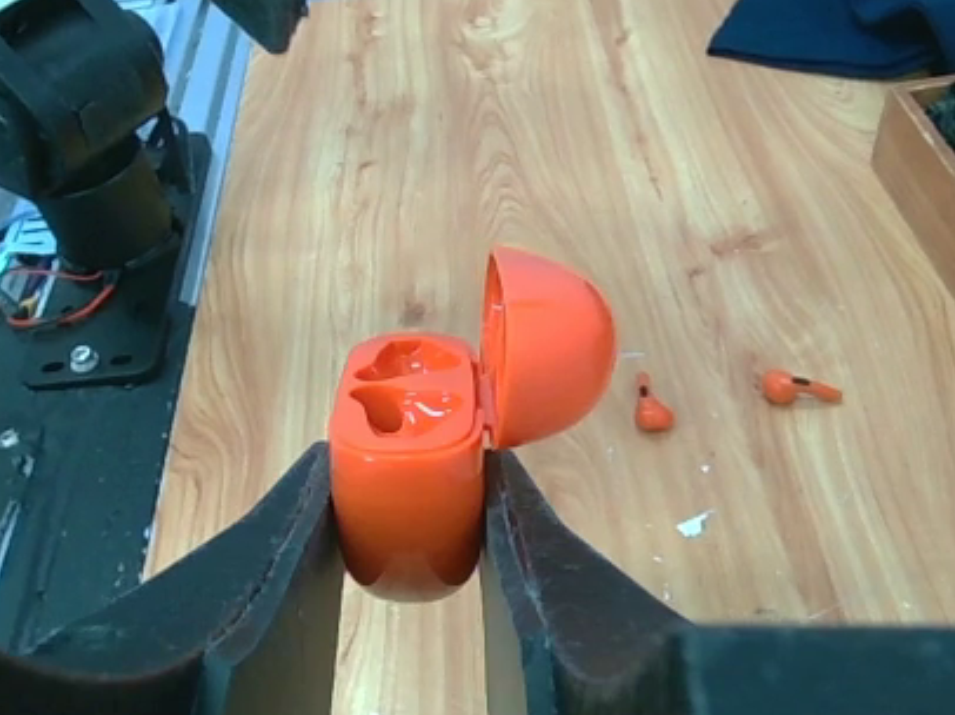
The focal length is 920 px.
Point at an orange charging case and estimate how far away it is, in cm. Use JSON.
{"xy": [417, 415], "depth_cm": 11.8}
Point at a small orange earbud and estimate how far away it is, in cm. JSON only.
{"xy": [652, 415], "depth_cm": 38.8}
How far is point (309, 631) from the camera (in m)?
0.10
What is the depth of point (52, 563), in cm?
38.6
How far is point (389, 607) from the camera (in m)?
0.35
